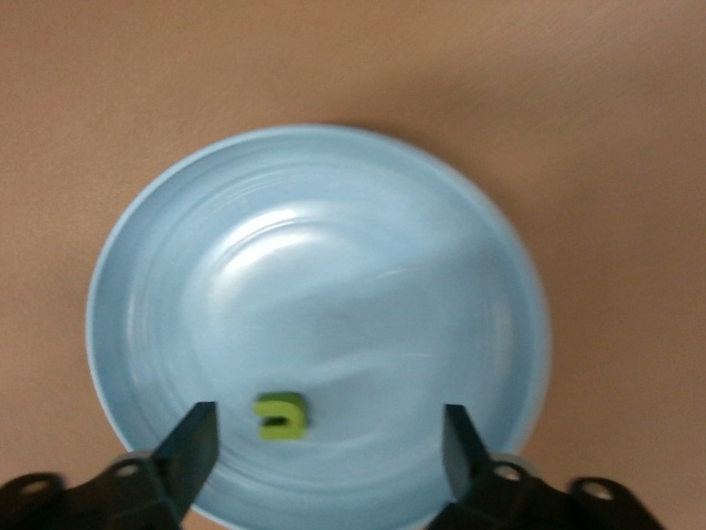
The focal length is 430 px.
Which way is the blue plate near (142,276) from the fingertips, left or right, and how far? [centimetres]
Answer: Something like 8.7 cm to the left.
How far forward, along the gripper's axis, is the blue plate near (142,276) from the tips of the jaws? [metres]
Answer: 0.035 m or so.
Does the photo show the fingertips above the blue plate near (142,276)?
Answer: No.
